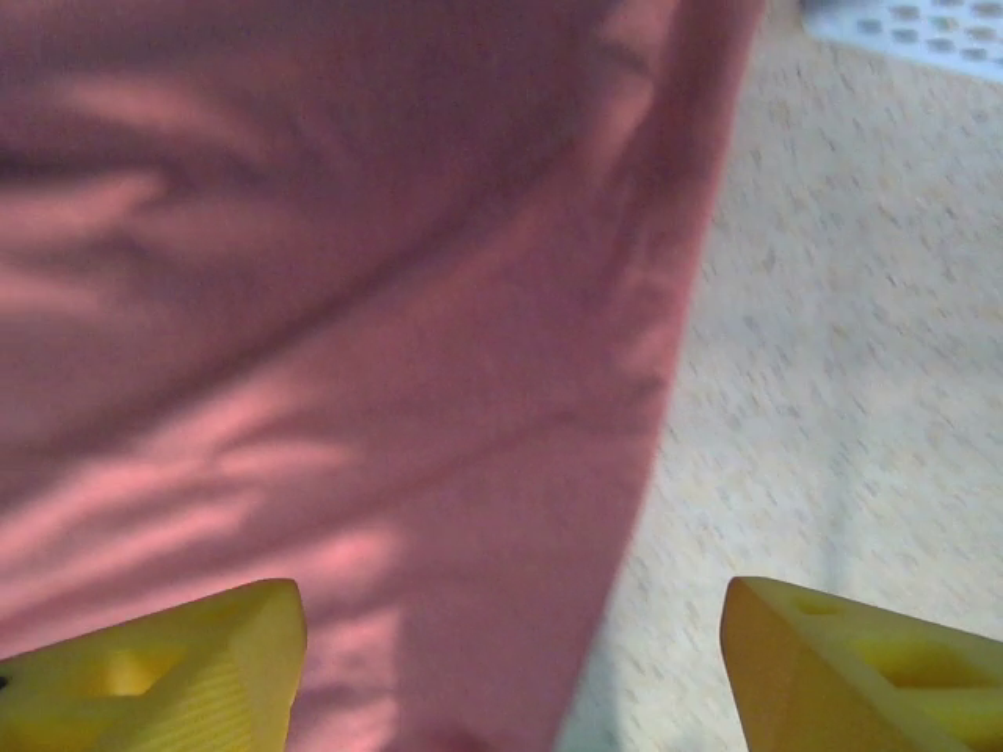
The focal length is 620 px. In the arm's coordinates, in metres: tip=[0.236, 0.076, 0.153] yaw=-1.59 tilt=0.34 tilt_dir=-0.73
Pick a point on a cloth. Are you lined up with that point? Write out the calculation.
Cloth: pixel (350, 262)
Where the gripper would land: (425, 400)
Gap right in the picture ≈ -0.024 m
Gap up in the picture ≈ 0.052 m
Picture right, in the arm's axes = (cos(yaw), sin(yaw)) = (cos(-1.59), sin(-1.59)) = (-0.019, -1.000)
Picture up, in the arm's axes = (-sin(yaw), cos(yaw)) = (1.000, -0.019)
Move = gap right · picture right + gap up · picture up = -0.024 · (-0.019, -1.000) + 0.052 · (1.000, -0.019) = (0.052, 0.023) m
Goal = tip + move = (0.236, 0.076) + (0.052, 0.023) = (0.288, 0.099) m
Length of the move = √(0.052² + 0.023²) = 0.057 m
Lined up (within 0.02 m)? 0.057 ≥ 0.02, so no
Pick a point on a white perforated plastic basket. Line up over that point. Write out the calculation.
White perforated plastic basket: pixel (956, 35)
Where the gripper would land: (425, 400)
Gap right in the picture ≈ 0.184 m
Gap up in the picture ≈ 0.126 m
Picture right, in the arm's axes = (cos(yaw), sin(yaw)) = (cos(-1.59), sin(-1.59)) = (-0.019, -1.000)
Picture up, in the arm's axes = (-sin(yaw), cos(yaw)) = (1.000, -0.019)
Move = gap right · picture right + gap up · picture up = 0.184 · (-0.019, -1.000) + 0.126 · (1.000, -0.019) = (0.123, -0.186) m
Goal = tip + move = (0.236, 0.076) + (0.123, -0.186) = (0.359, -0.110) m
Length of the move = √(0.123² + (-0.186)²) = 0.223 m
Lined up already (within 0.02 m)? 0.223 ≥ 0.02, so no
